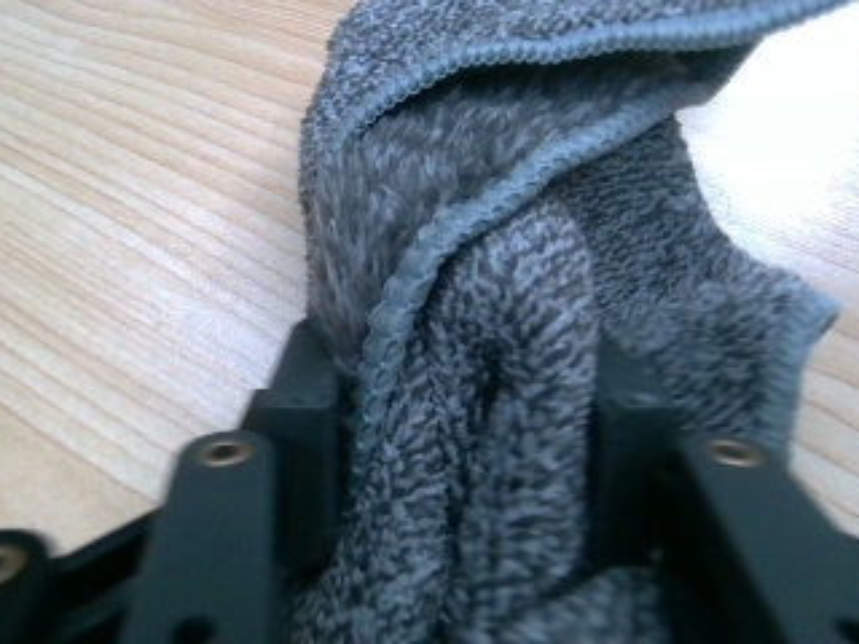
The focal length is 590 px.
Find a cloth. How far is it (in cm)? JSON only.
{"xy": [471, 403], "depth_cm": 7.8}
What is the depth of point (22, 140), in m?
0.15
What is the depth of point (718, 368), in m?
0.09
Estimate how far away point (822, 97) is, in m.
0.16
